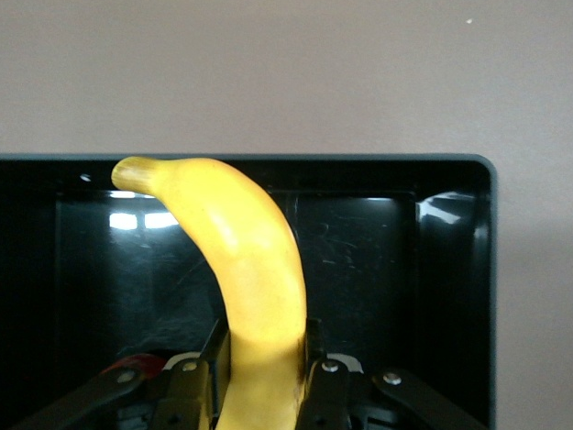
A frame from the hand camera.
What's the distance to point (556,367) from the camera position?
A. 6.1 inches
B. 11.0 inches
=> B
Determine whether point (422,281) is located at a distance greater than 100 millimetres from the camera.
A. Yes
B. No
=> A
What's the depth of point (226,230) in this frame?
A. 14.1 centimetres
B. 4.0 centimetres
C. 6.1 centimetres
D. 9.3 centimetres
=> A
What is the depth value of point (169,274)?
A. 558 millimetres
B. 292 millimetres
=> B
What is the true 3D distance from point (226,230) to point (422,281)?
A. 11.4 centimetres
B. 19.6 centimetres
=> B
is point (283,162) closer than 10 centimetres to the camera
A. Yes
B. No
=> B
